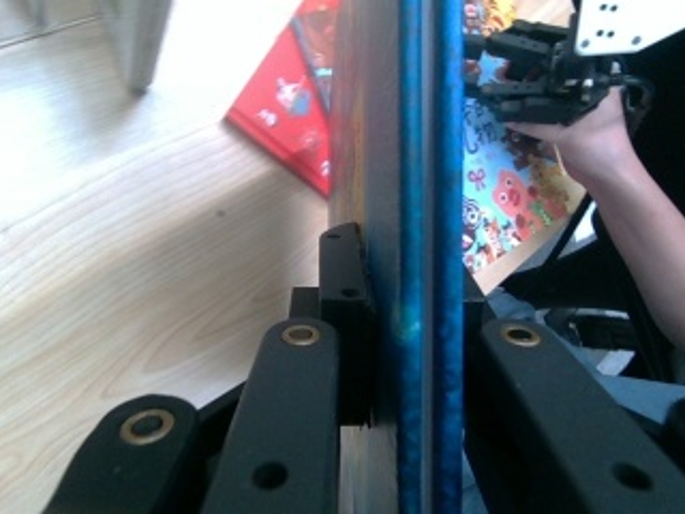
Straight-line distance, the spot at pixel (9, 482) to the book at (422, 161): 321 mm.
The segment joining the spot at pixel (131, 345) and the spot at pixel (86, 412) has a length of 47 mm.
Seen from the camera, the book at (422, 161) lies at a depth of 67 mm.
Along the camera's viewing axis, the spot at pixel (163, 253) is 315 mm out.
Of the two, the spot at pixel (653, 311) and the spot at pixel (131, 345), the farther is the spot at pixel (653, 311).
